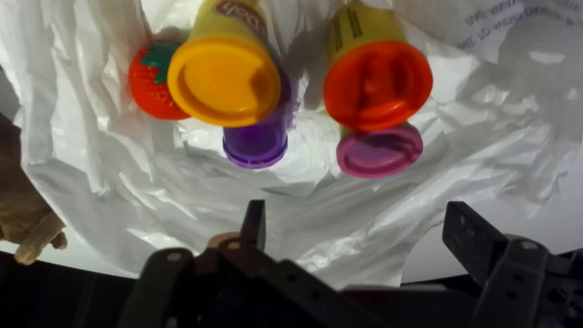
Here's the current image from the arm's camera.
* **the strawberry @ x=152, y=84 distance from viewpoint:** 0.176 m
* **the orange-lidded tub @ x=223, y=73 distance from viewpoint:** 0.151 m
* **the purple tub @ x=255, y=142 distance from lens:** 0.217 m
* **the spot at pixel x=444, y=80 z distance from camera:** 0.209 m
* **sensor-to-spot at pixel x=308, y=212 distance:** 0.303 m
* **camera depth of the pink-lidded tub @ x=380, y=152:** 0.206 m
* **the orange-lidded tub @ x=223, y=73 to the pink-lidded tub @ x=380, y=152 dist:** 0.107 m
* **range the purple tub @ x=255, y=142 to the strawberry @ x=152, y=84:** 0.070 m
